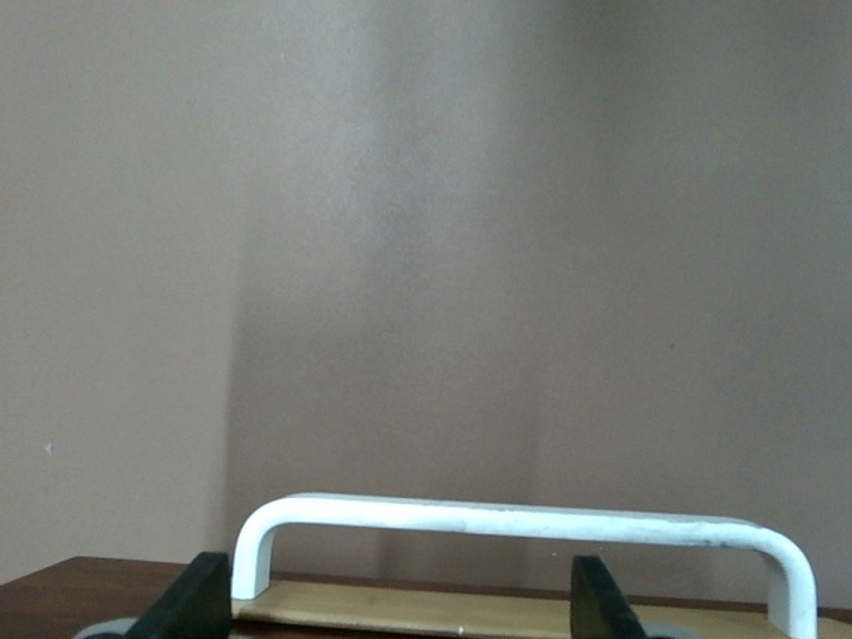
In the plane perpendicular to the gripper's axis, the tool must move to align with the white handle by 0.121 m right and 0.016 m down.
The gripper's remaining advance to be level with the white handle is 0.013 m.
